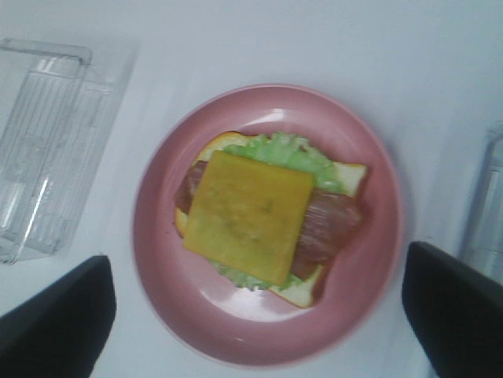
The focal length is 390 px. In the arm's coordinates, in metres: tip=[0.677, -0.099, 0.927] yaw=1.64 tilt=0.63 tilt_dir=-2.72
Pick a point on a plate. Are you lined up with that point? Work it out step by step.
Plate: pixel (236, 326)
Going straight down, the gripper lands at: (302, 270)
Gap right in the picture ~ -0.053 m
Gap up in the picture ~ -0.041 m
Picture right, in the arm's axes = (cos(yaw), sin(yaw)) = (cos(1.64), sin(1.64)) = (-0.069, 0.998)
Picture up, in the arm's axes = (-sin(yaw), cos(yaw)) = (-0.998, -0.069)
Move = gap right * picture right + gap up * picture up = -0.053 * (-0.069, 0.998) + (-0.041) * (-0.998, -0.069) = (0.045, -0.050) m
New position = tip + move = (0.677, -0.099) + (0.045, -0.050) = (0.722, -0.149) m
Distance to move = sqrt(0.045**2 + (-0.050)**2) = 0.067 m
Lined up (within 0.02 m)? 0.067 >= 0.02, so no
